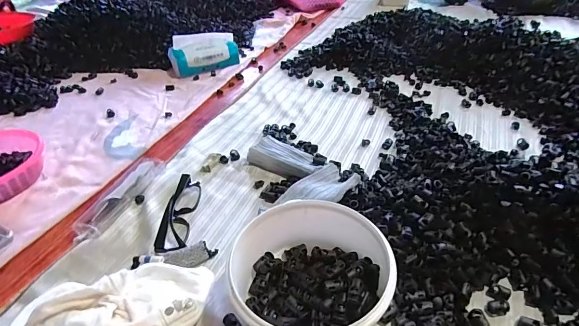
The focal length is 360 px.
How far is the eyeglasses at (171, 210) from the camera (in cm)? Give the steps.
Opposite edges: (189, 174), (165, 252)
Actual size ≈ 11.5 cm
Size in pixels = sqrt((189 - 165)^2 + (252 - 174)^2) = 82 px
Depth = focal length * actual size / size in pixels = 360 * 11.5 / 82 = 50.5 cm
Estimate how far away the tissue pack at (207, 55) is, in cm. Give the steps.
Opposite edges: (168, 57), (237, 45)
Actual size ≈ 17.5 cm
Size in pixels = sqrt((237 - 168)^2 + (57 - 45)^2) = 70 px
Depth = focal length * actual size / size in pixels = 360 * 17.5 / 70 = 90.0 cm
